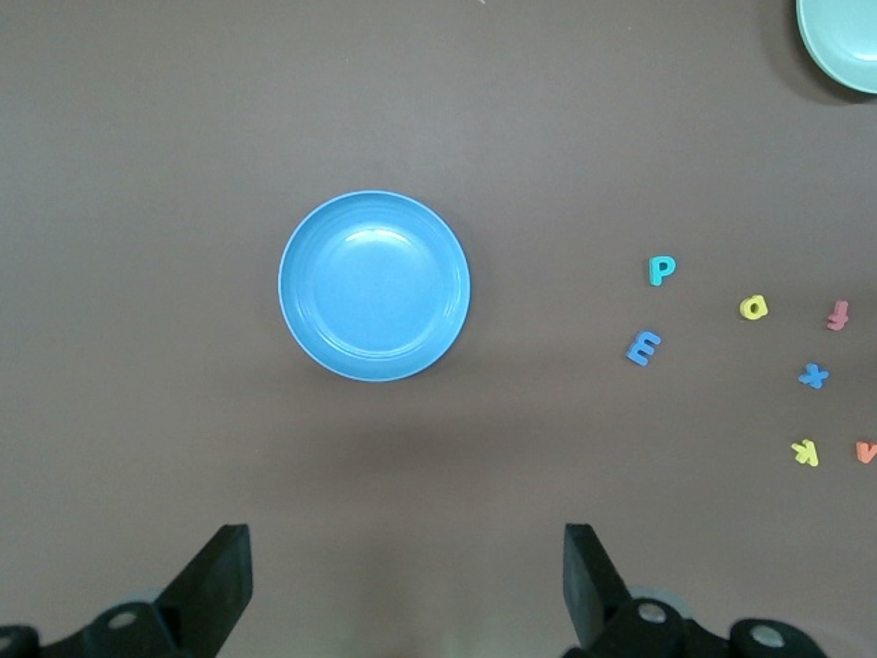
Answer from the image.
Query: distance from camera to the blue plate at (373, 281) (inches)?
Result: 22.3
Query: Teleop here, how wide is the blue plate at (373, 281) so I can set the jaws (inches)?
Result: 7.7
